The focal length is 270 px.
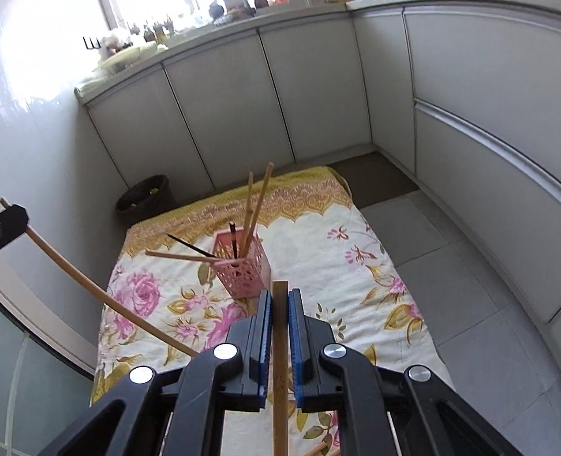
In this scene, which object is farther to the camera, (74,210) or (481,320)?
(74,210)

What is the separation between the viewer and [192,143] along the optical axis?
111.4cm

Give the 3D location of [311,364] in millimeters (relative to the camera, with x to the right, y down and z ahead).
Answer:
(9, 41, 75)

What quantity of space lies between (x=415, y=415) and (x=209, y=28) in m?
1.714

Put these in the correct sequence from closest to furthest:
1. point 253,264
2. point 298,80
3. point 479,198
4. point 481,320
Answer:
point 253,264 → point 481,320 → point 479,198 → point 298,80

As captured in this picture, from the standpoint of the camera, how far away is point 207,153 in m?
1.155

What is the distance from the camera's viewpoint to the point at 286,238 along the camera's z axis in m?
0.551

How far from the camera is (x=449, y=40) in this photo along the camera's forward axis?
0.465 metres

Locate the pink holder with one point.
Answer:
[241,267]

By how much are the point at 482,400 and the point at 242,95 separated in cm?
130.7

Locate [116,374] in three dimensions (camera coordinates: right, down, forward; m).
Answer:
(-0.301, 0.267, 0.379)

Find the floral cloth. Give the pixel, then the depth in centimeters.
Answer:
(329,259), 48.3 centimeters

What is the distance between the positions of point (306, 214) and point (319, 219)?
3.5 cm

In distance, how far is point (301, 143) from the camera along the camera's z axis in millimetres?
1216

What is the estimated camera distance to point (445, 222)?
2.830 feet

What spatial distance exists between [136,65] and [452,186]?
4.059ft

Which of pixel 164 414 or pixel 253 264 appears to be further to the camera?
pixel 253 264

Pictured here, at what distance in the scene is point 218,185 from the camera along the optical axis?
4.171 feet

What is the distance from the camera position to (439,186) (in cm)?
81.6
